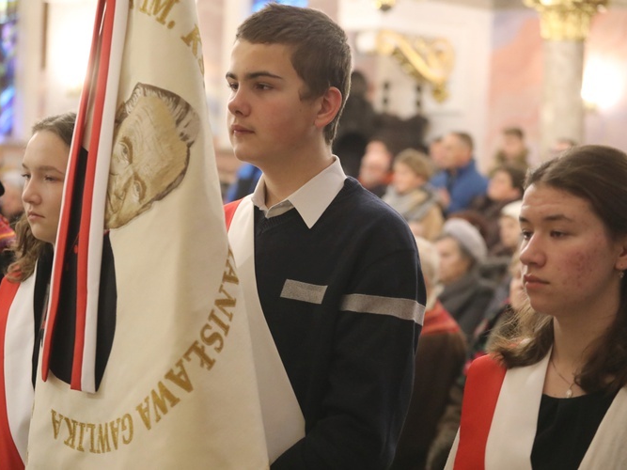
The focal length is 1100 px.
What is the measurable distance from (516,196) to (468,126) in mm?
7111

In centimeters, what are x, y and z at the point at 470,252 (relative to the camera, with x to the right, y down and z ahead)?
(93, 10, 652)

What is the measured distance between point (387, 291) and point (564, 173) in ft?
1.52

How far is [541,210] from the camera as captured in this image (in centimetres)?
236

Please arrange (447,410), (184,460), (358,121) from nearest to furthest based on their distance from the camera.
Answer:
(184,460) → (447,410) → (358,121)

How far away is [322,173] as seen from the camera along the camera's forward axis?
8.25 ft

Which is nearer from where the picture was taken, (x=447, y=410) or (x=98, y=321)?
(x=98, y=321)

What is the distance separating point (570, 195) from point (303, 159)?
602mm

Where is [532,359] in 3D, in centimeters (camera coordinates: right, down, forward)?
(49, 28, 247)

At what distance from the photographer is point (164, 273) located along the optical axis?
2.02 m

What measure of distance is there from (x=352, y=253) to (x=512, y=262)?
281 centimetres

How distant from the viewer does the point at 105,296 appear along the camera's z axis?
2097 millimetres

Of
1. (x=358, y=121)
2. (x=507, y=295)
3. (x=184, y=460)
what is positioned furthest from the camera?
(x=358, y=121)

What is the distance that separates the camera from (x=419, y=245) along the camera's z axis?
486 cm

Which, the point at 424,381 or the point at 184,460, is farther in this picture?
the point at 424,381

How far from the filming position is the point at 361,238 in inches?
94.0

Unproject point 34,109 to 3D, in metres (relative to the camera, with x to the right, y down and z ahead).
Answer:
(-3.86, -1.74, 15.25)

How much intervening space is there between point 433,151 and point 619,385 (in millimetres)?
9977

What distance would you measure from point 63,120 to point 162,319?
3.46 feet

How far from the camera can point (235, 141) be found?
96.1 inches

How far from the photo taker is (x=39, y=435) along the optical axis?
217cm

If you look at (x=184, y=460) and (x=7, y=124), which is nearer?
(x=184, y=460)

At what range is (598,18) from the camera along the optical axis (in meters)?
16.0
